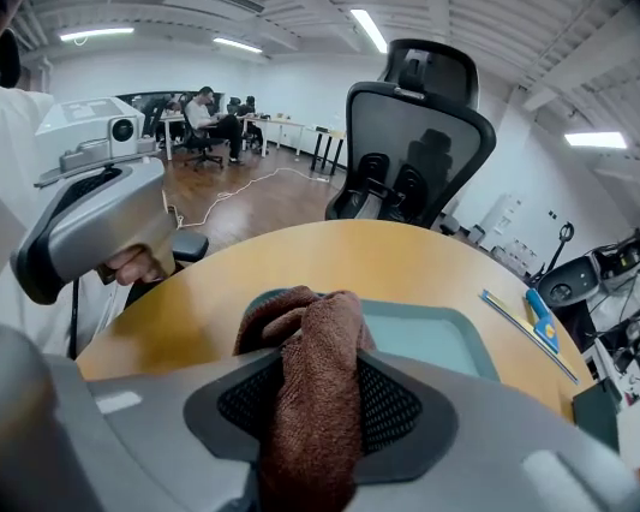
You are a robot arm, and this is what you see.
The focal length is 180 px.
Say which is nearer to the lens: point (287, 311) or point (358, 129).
point (287, 311)
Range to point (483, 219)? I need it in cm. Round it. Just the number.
281
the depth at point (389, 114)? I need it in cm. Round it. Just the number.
51
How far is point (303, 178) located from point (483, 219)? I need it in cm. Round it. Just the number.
353
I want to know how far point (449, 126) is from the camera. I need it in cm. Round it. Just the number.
41
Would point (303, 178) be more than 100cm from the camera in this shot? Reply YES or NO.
YES
